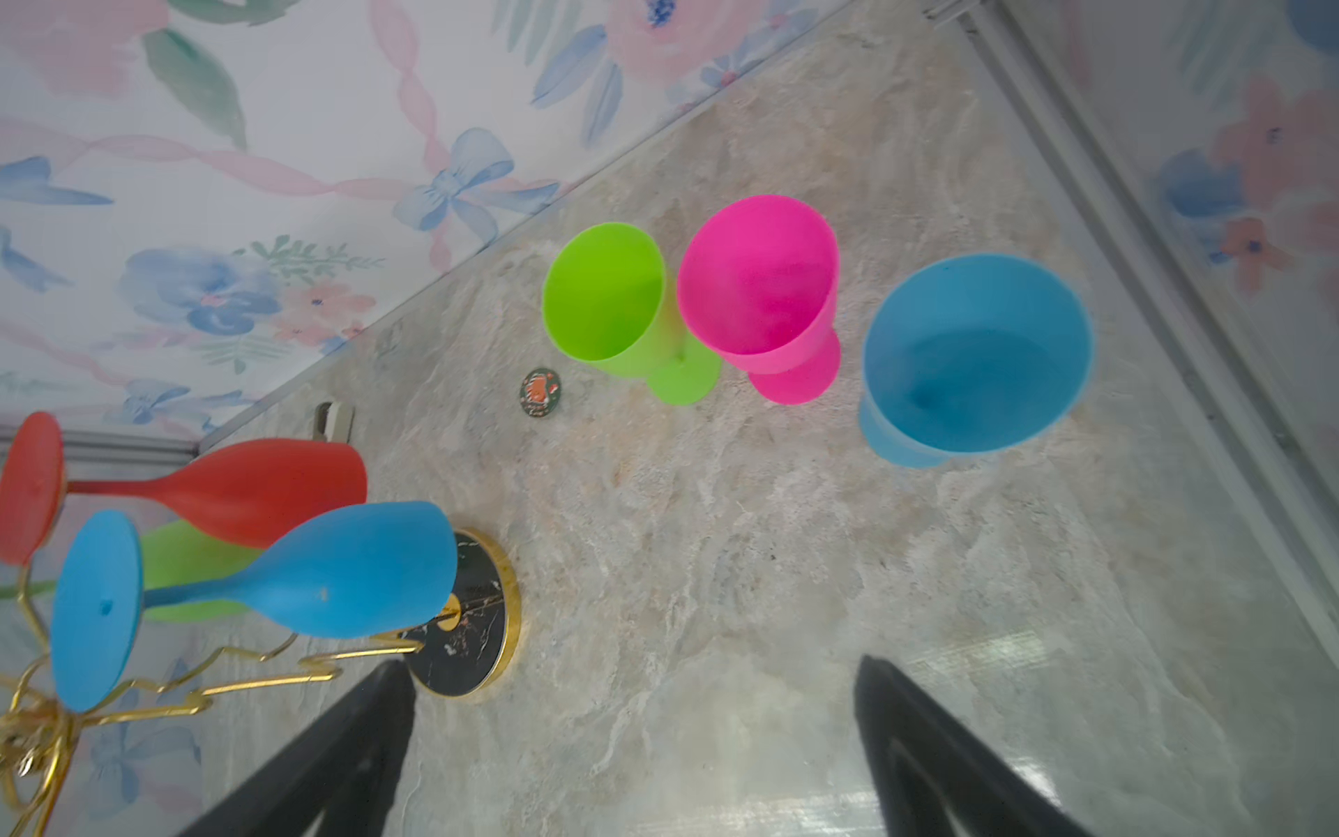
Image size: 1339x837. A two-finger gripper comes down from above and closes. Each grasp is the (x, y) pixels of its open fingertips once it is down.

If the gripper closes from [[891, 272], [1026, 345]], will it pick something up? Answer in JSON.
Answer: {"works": false, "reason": "finger_hits_object"}

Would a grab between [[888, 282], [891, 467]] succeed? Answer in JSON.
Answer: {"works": true}

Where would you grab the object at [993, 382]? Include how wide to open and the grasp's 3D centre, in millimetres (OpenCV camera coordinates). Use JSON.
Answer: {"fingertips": [[848, 398], [1074, 411]], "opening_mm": 90, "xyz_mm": [152, -6, 222]}

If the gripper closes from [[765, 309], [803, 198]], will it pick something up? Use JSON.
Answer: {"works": true}

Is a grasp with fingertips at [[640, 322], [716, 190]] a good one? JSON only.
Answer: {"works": false, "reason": "misses"}

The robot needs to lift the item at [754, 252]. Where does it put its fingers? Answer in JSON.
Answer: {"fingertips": [[740, 384], [840, 241]]}

